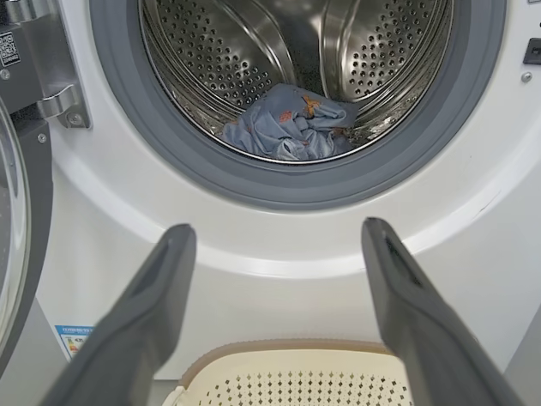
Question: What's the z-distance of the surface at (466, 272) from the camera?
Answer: roughly 43.5 centimetres

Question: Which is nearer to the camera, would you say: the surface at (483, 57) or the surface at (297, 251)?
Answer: the surface at (483, 57)

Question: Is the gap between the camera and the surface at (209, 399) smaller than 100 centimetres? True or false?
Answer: true

